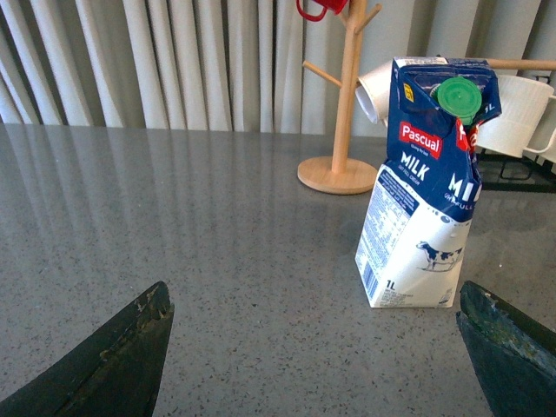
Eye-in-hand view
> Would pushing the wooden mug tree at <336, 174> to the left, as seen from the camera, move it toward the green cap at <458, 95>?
no
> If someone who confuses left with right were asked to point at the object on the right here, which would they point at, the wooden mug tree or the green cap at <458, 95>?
the wooden mug tree
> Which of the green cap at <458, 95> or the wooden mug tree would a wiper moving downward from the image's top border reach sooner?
the green cap
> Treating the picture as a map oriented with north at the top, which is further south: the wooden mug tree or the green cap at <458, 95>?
the wooden mug tree
